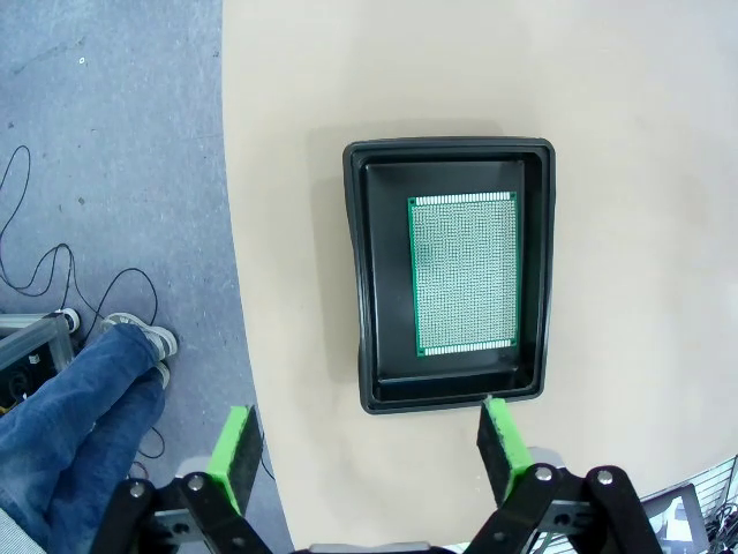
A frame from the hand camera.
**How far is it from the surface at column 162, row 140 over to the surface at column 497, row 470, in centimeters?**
124.0 centimeters.

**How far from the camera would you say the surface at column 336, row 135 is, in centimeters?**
27.1 centimeters.

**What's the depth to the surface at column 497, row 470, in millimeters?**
113 millimeters.

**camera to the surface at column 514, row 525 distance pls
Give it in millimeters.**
76 millimeters.

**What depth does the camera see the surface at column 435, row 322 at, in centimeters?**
30.6 centimeters.

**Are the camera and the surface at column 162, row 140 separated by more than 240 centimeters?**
No.

